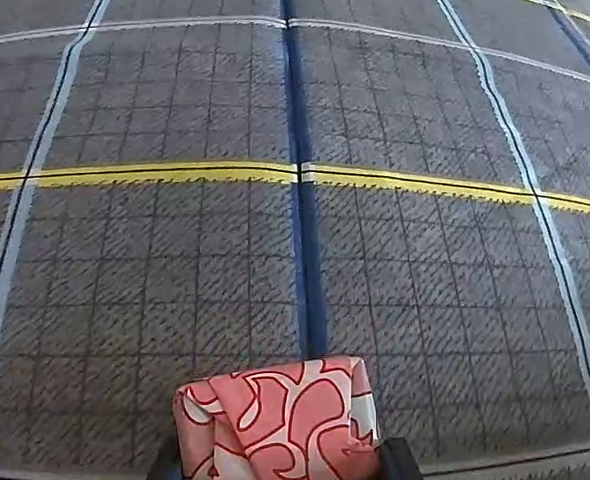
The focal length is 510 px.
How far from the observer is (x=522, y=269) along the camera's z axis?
17.9 centimetres

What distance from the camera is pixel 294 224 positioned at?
17.5 centimetres

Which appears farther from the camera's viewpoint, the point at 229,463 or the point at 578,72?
the point at 578,72

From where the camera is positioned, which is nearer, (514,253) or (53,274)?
(53,274)

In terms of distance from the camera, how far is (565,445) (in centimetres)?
14.0

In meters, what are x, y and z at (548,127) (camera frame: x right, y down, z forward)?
(0.130, -0.063, 0.236)

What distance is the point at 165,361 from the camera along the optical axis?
0.14m

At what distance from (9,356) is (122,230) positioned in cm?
5.6

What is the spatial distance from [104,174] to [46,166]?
1.00 inches

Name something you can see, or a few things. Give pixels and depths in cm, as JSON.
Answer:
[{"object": "pink patterned candy", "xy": [276, 437], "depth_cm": 10.2}]

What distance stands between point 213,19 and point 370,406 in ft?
0.70

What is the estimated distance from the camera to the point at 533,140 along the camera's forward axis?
227 millimetres

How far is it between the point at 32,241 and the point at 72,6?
166mm

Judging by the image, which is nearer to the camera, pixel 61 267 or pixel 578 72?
pixel 61 267

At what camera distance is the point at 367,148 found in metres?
0.20

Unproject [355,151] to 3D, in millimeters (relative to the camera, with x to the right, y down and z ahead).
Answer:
(24, -36, 200)

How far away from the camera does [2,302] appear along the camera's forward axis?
0.471 feet

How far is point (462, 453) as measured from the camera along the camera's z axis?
0.444 feet
